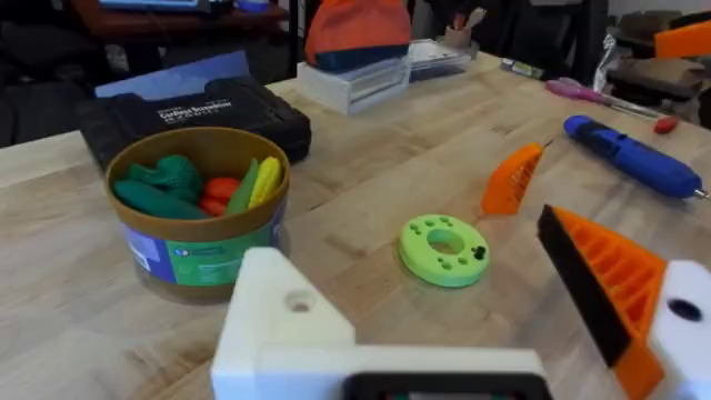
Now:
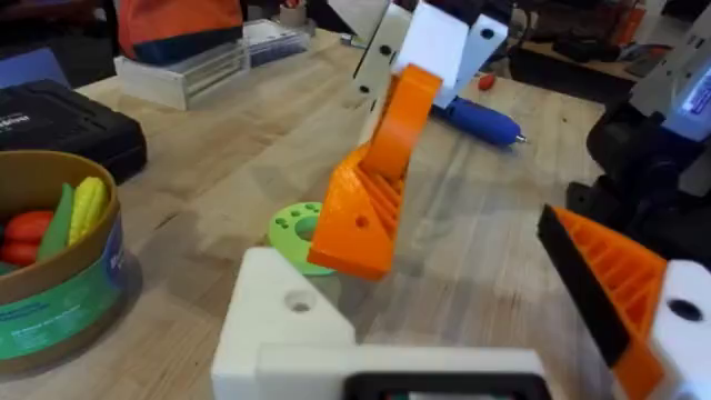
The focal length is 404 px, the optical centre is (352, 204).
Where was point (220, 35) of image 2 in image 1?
[388, 50]
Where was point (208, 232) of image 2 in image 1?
[348, 224]
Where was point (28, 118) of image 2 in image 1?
[230, 104]
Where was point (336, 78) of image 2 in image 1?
[489, 101]
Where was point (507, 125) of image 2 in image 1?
[684, 174]
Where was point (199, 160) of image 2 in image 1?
[350, 160]
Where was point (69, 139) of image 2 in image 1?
[257, 125]
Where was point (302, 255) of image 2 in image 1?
[430, 262]
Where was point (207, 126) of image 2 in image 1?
[361, 130]
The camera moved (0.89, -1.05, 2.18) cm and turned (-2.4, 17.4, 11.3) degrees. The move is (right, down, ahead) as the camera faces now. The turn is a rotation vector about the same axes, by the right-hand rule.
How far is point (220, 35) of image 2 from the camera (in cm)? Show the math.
Same point in image 1: (388, 50)
Lens distortion: small
Corrected for the turn = (388, 50) rotated by (2.4, -17.4, -11.3) degrees = (229, 33)
Parallax in x = 229 - 220 = 9 px, too small to triangulate
Depth by eye ~ 64.7 cm
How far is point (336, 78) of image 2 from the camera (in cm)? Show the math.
Same point in image 1: (489, 101)
Lens distortion: small
Corrected for the turn = (489, 101) rotated by (2.4, -17.4, -11.3) degrees = (340, 76)
Parallax in x = 340 - 336 = 4 px, too small to triangulate
Depth by eye ~ 76.4 cm
